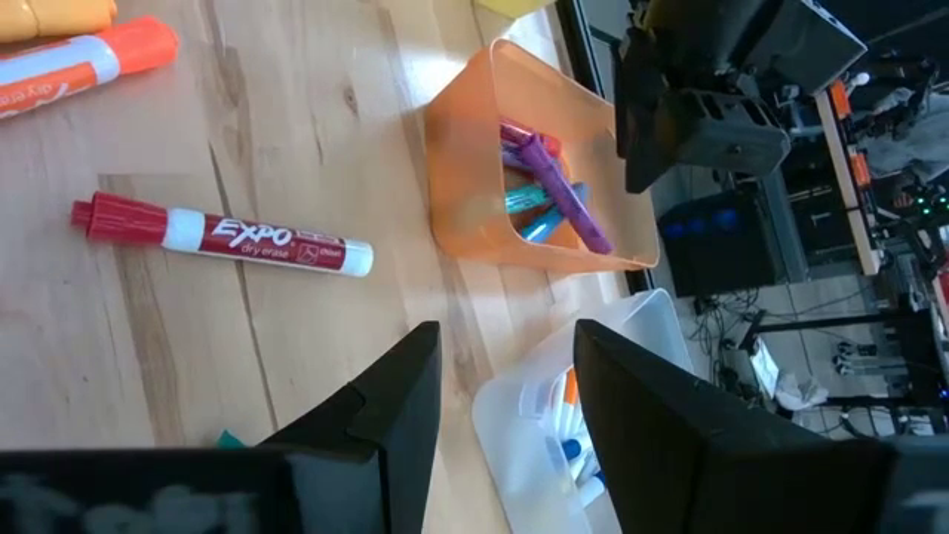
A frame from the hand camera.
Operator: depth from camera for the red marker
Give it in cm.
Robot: Maybe 19.7 centimetres.
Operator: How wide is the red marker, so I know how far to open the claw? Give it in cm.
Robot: Roughly 1.6 centimetres.
